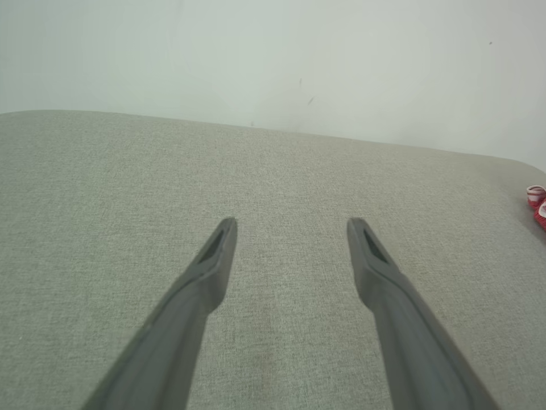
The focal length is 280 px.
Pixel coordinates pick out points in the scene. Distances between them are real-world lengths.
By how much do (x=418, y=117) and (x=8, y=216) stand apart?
0.75 metres

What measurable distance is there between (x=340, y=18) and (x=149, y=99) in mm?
398

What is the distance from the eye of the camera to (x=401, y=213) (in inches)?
11.92

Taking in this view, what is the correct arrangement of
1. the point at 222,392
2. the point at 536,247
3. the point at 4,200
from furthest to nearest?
the point at 536,247 → the point at 4,200 → the point at 222,392

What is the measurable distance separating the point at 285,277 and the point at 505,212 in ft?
1.10

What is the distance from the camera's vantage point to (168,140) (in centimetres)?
34.7

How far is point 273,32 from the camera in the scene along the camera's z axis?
498mm

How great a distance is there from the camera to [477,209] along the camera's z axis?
1.125 ft

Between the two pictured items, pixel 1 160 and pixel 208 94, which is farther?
pixel 208 94

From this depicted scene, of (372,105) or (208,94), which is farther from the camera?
(372,105)

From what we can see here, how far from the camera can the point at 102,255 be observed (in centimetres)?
21.1

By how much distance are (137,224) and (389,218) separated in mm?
243

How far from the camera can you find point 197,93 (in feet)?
1.81

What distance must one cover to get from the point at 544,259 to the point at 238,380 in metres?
0.36

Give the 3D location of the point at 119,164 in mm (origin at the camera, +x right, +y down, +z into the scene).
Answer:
(-160, -43, 294)

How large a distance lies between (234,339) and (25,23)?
23.72 inches

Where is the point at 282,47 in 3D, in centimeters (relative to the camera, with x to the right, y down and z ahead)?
(1.8, -30.1, 51.7)

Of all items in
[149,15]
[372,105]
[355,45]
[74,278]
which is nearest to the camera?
[74,278]

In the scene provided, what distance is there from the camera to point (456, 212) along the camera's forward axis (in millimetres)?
328

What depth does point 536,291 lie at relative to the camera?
260 mm

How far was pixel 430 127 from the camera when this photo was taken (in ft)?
2.23

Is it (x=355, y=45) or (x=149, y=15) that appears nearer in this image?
(x=149, y=15)

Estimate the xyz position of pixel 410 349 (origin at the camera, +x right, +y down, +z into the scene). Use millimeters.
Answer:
(30, 32, 60)
